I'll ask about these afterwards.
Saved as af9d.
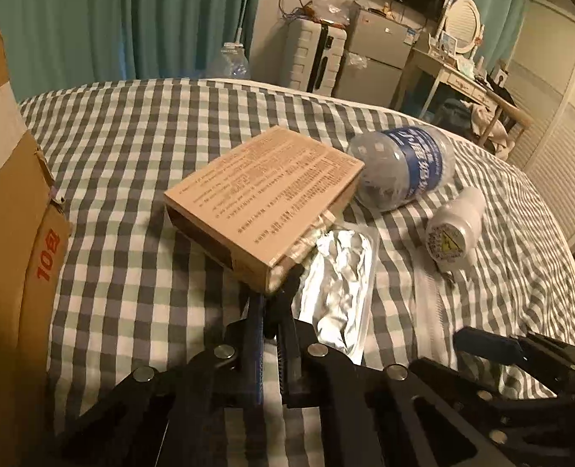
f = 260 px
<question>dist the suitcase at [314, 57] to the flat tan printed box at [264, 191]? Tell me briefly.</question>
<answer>Around 1404 millimeters.</answer>
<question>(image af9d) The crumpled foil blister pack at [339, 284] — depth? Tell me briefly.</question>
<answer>Approximately 142 millimeters.</answer>
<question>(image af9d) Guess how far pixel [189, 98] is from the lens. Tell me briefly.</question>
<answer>It's 209 millimeters away.</answer>
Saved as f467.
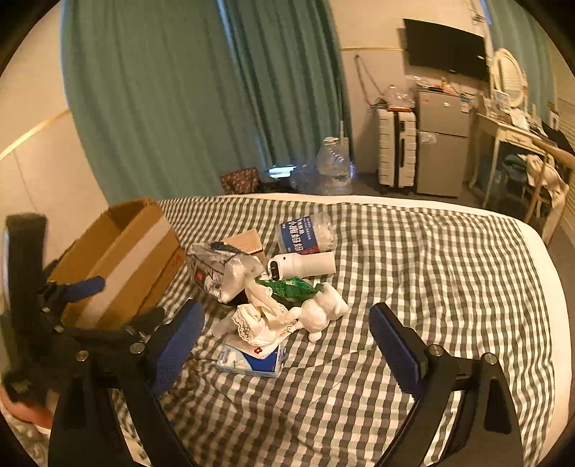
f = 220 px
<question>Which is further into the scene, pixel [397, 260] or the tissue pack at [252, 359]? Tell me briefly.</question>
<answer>That would be pixel [397, 260].</answer>
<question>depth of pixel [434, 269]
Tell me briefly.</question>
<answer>Its depth is about 277 millimeters.</answer>
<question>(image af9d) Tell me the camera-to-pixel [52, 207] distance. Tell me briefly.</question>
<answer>Roughly 100 millimeters.</answer>
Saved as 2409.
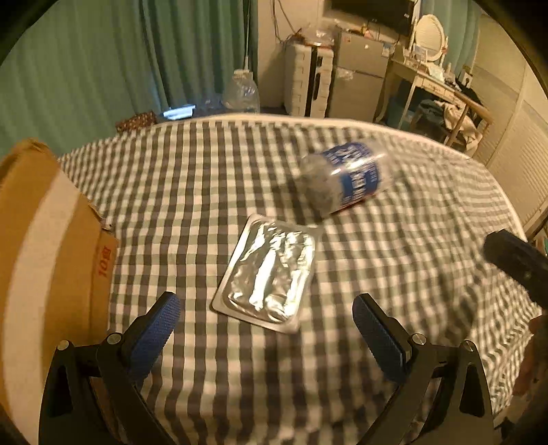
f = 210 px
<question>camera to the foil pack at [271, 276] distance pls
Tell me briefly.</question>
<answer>Depth: 166 millimeters.</answer>
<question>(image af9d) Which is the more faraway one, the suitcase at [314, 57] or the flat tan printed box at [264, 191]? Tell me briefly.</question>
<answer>The suitcase is further.</answer>
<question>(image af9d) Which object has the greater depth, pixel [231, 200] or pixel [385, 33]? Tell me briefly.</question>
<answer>Pixel [385, 33] is farther.</answer>
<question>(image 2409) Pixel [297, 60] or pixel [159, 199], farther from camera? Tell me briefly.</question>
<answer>I'd go with pixel [297, 60].</answer>
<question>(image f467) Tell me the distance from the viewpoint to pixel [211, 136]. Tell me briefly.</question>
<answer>1489 millimeters, roughly.</answer>
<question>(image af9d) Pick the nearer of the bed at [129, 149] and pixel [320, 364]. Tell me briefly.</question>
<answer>Pixel [320, 364], by the look of it.</answer>
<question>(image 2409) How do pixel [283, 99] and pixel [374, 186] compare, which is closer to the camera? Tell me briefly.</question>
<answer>Pixel [374, 186] sits closer.</answer>
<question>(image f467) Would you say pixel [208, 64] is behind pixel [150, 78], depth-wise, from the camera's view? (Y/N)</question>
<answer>Y</answer>
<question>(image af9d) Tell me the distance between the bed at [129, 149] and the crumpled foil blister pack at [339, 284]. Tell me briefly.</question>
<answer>Roughly 184 millimeters in a straight line.</answer>
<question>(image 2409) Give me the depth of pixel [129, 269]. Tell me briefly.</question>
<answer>Roughly 173 millimeters from the viewpoint.</answer>
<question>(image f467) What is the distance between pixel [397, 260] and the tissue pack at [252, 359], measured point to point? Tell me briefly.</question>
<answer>Around 248 millimeters.</answer>
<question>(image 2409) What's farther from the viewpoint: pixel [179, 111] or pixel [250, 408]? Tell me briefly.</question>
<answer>That would be pixel [179, 111].</answer>
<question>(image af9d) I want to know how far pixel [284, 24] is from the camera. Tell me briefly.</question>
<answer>It's 1279 millimeters away.</answer>
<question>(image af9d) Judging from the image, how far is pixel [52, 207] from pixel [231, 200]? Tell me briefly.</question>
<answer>Straight line: 107 millimeters.</answer>
